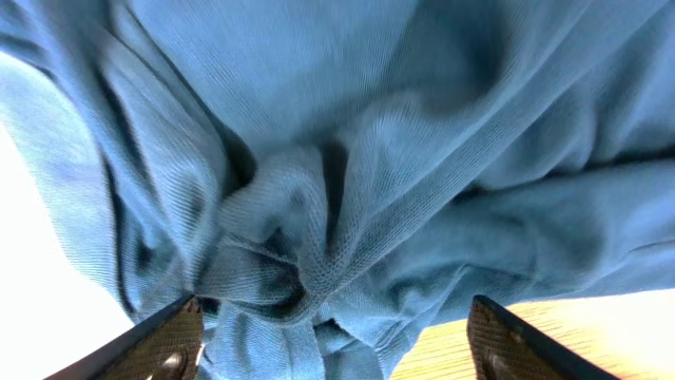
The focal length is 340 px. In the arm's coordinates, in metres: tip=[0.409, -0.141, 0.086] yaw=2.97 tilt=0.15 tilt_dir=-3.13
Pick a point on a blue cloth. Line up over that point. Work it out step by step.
Blue cloth: pixel (378, 159)
Going straight down, the gripper lands at: (331, 292)
Offset right in the picture ≈ 0.017 m
Offset up in the picture ≈ 0.035 m
Picture right, in the arm's axes = (cos(yaw), sin(yaw)) = (cos(2.97), sin(2.97)) = (-0.985, 0.171)
Picture up, in the arm's axes = (-sin(yaw), cos(yaw)) = (-0.171, -0.985)
Move = offset right × picture right + offset up × picture up = 0.017 × (-0.985, 0.171) + 0.035 × (-0.171, -0.985) = (-0.023, -0.032) m
Goal = tip + move = (0.409, -0.141) + (-0.023, -0.032) = (0.386, -0.173) m
Length of the move = √((-0.023)² + (-0.032)²) = 0.039 m
Already lined up (within 0.02 m)? 0.039 ≥ 0.02, so no
